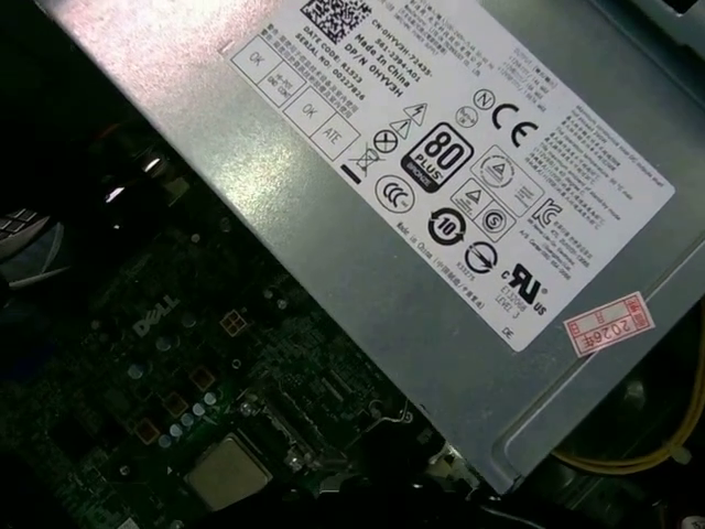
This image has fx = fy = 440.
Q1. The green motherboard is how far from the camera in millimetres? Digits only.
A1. 213

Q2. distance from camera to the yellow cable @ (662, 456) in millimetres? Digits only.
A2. 147

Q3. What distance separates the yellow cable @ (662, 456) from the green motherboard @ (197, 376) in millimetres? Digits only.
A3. 194

